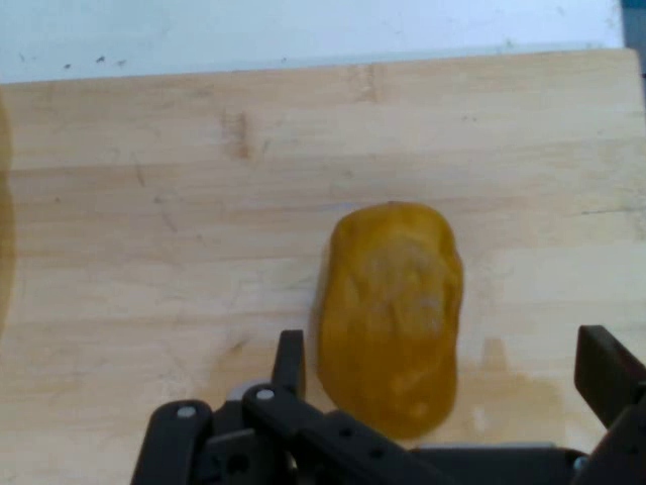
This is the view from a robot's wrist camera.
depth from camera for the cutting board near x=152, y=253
29.0 centimeters

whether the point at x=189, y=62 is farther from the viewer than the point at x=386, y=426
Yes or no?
yes

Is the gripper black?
Yes, it's black.

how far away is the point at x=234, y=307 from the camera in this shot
28.4 centimeters

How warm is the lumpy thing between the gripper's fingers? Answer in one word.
Unknown

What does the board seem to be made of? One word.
Wood

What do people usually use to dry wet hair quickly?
A hair dryer.

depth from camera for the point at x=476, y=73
30.1 centimeters

